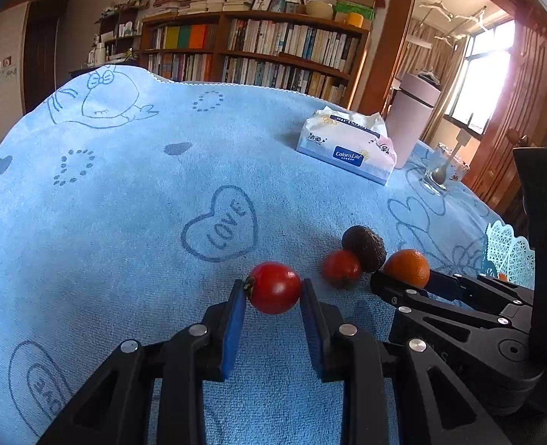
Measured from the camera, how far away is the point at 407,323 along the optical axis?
0.09 meters

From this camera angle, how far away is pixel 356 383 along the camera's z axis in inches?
2.00

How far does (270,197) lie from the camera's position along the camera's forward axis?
0.691ft

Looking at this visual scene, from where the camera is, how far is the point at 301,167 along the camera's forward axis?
25.3 cm

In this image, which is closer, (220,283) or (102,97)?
(220,283)

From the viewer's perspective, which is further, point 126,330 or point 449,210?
point 449,210

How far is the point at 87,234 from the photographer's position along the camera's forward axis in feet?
0.45

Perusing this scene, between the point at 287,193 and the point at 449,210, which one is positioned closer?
the point at 287,193

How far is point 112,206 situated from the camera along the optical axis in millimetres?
161

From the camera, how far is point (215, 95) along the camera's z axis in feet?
1.18

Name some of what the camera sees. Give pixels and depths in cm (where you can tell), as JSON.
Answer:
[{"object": "dark door", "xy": [40, 60]}, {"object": "wooden door", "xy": [520, 127]}, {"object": "window", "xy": [479, 78]}, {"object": "blue cloth", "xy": [123, 203], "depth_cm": 16.6}, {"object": "wooden bookcase", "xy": [275, 53], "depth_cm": 101.9}]

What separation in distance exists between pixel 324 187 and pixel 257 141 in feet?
0.36

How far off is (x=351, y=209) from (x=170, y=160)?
0.19m

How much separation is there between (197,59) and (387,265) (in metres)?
1.63

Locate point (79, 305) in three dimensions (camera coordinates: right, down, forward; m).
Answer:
(-0.121, 0.051, 0.101)

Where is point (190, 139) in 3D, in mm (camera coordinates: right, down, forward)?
(-100, -100, 256)

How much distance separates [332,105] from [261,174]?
0.30 m

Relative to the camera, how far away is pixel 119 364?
51 millimetres
